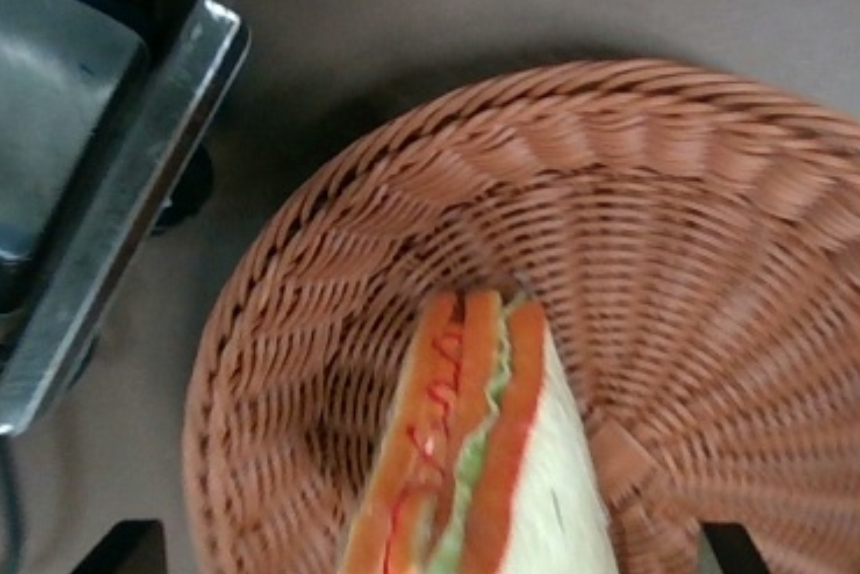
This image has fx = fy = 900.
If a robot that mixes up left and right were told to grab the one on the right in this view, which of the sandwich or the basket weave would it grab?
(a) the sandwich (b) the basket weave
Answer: a
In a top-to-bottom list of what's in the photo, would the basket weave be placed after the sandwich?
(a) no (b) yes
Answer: a
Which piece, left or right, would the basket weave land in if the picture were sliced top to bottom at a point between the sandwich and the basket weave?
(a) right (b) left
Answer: a
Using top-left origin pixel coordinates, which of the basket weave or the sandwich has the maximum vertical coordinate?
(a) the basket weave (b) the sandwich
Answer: b
